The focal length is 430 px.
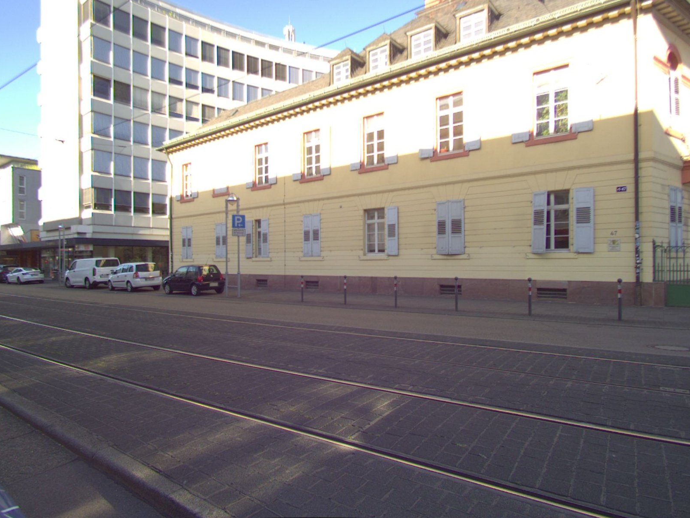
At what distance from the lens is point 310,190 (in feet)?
68.7

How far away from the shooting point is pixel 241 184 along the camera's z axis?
23976 millimetres

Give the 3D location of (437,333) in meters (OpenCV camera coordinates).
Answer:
(1.91, 1.50, 9.17)

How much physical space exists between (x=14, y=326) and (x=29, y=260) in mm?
51074

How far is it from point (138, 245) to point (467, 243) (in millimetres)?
31485

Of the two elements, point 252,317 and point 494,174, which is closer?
point 252,317

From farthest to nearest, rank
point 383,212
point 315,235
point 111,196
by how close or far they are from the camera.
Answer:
point 111,196, point 315,235, point 383,212

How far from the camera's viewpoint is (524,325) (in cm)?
1045

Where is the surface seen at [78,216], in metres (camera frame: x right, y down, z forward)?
(-23.61, -3.64, 36.59)

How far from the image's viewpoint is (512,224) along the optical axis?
15.5 meters

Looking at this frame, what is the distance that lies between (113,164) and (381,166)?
29564 mm

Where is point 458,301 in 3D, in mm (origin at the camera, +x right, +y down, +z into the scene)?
(4051, 1462, 15779)

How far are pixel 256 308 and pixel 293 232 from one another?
7.47 meters

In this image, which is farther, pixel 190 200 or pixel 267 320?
pixel 190 200

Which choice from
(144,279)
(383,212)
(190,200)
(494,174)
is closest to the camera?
(494,174)

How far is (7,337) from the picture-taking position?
8343 millimetres

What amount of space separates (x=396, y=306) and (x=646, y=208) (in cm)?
788

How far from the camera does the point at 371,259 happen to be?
18863 millimetres

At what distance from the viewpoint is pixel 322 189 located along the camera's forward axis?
20.5 metres

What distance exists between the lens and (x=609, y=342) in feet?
26.2

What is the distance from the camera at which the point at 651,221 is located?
13320 millimetres

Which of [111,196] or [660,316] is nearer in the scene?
[660,316]

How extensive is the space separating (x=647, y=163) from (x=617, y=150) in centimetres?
87
